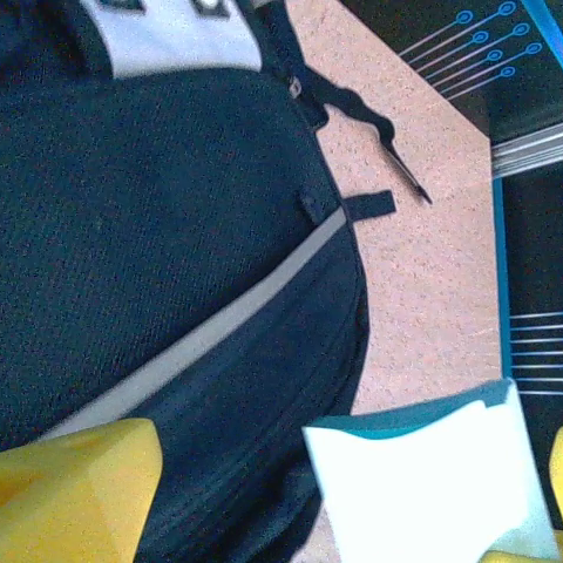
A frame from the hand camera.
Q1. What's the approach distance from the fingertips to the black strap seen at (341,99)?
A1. ~374 mm

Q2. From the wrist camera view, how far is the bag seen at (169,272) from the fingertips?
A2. ~124 mm

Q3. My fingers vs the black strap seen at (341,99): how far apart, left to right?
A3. 14 mm to the left

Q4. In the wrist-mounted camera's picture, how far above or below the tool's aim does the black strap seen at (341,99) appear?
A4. 32 mm up

